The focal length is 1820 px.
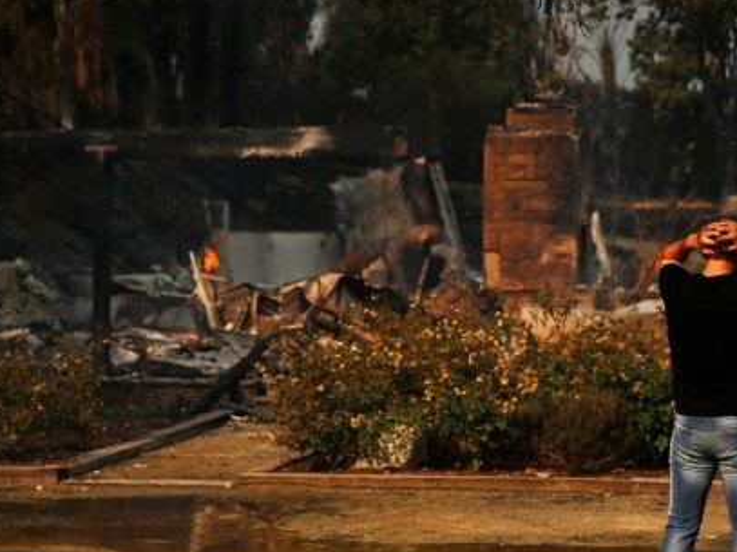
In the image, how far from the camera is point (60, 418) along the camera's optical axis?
19126mm

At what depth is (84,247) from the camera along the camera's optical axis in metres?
47.1

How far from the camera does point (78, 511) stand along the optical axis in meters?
14.8

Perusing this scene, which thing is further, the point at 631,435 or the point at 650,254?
the point at 650,254

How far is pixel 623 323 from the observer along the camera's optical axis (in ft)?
56.7

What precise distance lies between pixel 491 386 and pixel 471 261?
36814 mm

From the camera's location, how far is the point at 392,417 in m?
16.3

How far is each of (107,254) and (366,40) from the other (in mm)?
34097

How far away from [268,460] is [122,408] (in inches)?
205

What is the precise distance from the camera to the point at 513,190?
25522 mm

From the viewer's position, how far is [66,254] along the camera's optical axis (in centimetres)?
4589

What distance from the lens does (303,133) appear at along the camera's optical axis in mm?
29850

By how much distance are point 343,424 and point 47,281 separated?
26593mm

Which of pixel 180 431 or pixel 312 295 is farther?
pixel 312 295

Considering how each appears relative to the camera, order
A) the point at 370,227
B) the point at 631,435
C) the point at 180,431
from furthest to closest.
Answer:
1. the point at 370,227
2. the point at 180,431
3. the point at 631,435

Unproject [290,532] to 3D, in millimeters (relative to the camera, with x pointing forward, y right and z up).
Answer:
(13230, -568, -1875)

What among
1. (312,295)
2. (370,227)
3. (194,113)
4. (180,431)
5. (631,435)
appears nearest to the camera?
(631,435)

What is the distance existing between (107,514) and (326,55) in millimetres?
53365

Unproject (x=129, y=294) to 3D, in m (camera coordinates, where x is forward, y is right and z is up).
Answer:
(40.13, -5.24, -0.40)

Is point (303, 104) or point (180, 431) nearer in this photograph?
point (180, 431)

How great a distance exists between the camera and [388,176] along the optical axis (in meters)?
36.9

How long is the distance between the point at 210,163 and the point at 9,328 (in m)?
17.6

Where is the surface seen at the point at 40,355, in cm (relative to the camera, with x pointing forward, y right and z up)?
(2860, -512, -125)
